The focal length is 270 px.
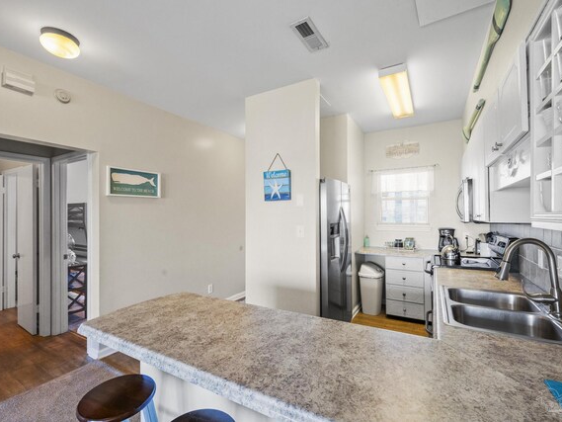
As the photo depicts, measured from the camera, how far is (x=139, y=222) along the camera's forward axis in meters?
3.04

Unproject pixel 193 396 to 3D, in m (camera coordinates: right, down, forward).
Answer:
(-0.36, 0.77, 1.12)

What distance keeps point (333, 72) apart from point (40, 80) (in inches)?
99.6

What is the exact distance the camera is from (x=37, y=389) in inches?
85.9

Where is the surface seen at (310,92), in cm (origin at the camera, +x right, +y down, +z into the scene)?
(29, -116, 266)

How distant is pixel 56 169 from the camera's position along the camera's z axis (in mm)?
3247

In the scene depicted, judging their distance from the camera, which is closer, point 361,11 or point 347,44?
point 361,11

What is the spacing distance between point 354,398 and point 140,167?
3148 millimetres

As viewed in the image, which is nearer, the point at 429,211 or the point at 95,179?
the point at 95,179

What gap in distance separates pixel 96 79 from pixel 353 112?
2.85 meters

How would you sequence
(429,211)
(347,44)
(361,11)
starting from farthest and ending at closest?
(429,211)
(347,44)
(361,11)

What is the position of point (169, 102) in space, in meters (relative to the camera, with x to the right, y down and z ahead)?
(-1.30, -1.26, 3.13)

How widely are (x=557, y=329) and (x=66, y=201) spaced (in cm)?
448

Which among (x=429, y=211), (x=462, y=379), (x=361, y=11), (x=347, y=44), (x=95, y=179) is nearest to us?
(x=462, y=379)

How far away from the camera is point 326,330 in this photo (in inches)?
40.3

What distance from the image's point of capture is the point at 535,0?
1.24m

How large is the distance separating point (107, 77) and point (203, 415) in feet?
9.51

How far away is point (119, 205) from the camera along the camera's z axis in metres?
2.85

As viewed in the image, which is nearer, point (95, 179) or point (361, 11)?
point (361, 11)

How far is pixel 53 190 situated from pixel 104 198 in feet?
3.59

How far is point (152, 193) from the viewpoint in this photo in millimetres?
3154

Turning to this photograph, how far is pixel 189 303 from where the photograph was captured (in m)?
1.33

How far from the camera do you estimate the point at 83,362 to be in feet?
8.55
